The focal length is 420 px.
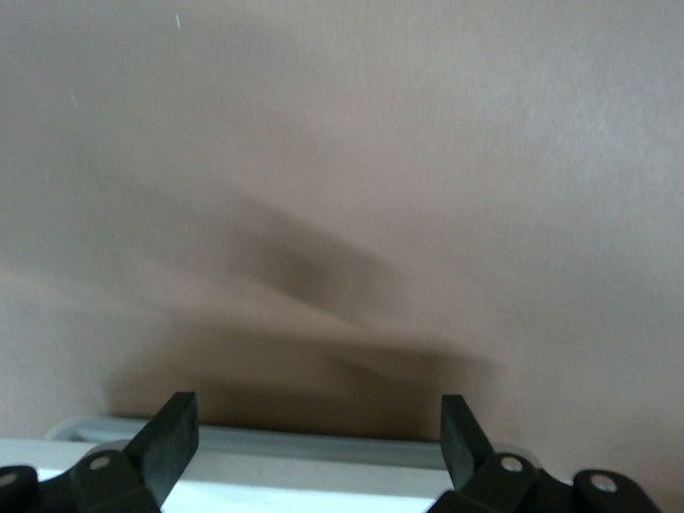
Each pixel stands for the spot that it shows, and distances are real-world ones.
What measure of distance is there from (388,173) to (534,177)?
67mm

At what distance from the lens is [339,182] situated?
0.192 m

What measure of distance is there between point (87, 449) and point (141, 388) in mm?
46

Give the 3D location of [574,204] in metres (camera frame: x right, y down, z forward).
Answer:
(0.107, -0.026, 0.192)

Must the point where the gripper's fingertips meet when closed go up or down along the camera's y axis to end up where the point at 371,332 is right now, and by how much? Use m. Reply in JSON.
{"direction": "up", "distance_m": 0.023}

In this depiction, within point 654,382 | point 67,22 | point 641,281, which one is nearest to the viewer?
point 67,22

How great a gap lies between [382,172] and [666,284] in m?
0.155

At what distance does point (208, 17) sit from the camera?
16.6 centimetres

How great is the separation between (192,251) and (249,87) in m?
0.085

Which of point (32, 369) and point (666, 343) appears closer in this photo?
point (666, 343)

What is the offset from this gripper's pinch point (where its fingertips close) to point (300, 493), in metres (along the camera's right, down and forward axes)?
(-0.011, 0.048, 0.032)

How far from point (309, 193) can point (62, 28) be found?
0.121m

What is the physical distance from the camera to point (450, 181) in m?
0.190

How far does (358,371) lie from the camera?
0.774 ft

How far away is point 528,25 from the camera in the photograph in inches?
6.41

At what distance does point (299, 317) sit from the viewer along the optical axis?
0.730ft

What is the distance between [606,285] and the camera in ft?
0.684

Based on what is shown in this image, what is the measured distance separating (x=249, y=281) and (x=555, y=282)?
0.512 feet

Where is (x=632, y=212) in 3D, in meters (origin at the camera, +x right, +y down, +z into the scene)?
(0.134, -0.023, 0.192)

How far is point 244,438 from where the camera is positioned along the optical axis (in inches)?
9.26

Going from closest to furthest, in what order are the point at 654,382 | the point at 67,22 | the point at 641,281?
the point at 67,22 < the point at 641,281 < the point at 654,382

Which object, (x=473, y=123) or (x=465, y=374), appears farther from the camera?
(x=465, y=374)

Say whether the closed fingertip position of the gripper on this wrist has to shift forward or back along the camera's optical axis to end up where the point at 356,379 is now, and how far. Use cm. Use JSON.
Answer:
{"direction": "forward", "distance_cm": 7.4}

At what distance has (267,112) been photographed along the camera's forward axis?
0.180 m

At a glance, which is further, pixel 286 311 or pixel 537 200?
pixel 286 311

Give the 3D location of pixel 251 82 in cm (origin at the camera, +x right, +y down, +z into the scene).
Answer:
(-4.0, -7.6, 17.5)

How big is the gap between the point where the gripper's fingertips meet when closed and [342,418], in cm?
9.3
